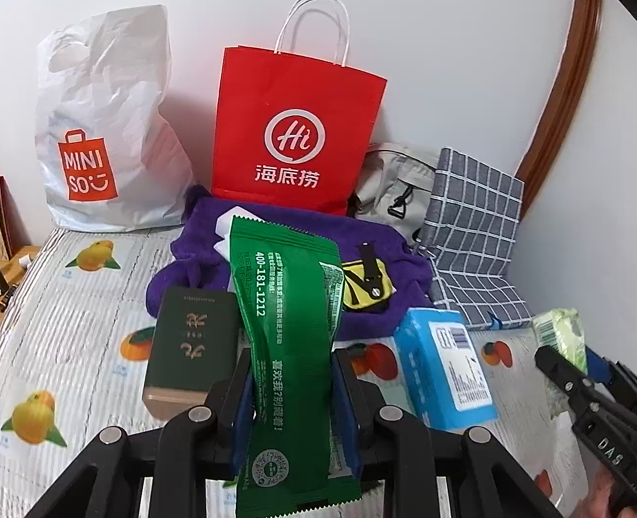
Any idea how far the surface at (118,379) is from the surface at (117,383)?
About 0.5 centimeters

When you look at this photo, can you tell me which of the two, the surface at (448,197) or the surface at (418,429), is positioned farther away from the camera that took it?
The surface at (448,197)

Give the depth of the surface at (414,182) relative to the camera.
About 48.9 centimeters

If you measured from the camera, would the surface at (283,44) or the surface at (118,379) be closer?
The surface at (118,379)

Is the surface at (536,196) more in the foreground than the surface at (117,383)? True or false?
False

